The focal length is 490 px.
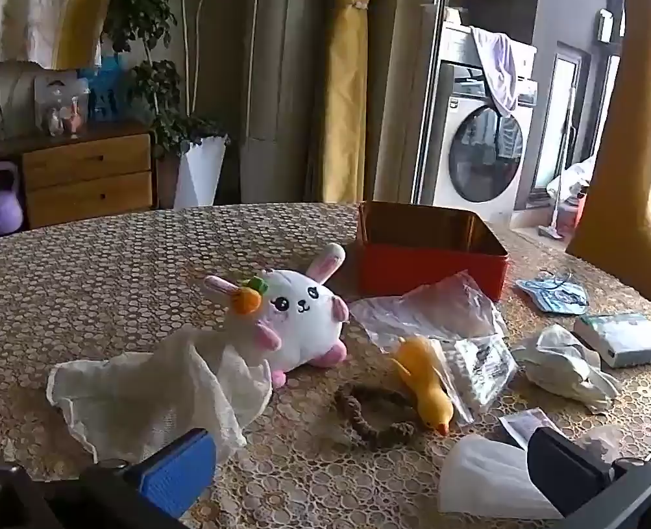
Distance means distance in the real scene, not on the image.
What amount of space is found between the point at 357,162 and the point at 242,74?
2.026ft

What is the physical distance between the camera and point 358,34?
164.8cm

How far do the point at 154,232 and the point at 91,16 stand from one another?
1.37 m

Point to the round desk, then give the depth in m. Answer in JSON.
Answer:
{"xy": [52, 287], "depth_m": 0.547}

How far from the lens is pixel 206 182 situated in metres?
1.90

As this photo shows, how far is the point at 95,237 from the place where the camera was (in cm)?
69.3

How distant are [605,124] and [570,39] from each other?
1.70 m

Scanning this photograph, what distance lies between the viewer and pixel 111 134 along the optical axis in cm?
161.6

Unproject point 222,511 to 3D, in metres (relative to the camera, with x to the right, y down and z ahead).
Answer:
(-0.071, 0.159, 0.284)

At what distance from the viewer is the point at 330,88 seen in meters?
1.69

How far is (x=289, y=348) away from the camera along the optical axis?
389 millimetres

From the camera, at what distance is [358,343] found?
0.48 m

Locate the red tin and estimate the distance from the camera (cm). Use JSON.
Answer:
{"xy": [429, 258], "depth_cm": 54.9}

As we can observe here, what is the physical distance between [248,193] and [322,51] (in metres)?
0.67

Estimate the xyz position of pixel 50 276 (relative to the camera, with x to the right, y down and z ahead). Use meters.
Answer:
(-0.369, 0.007, 0.575)

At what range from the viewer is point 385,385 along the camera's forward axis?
41.9 cm

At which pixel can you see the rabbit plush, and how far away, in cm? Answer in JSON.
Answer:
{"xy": [298, 316], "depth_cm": 39.2}

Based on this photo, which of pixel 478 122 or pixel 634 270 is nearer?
pixel 634 270

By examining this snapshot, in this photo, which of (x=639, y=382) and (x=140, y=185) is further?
(x=140, y=185)
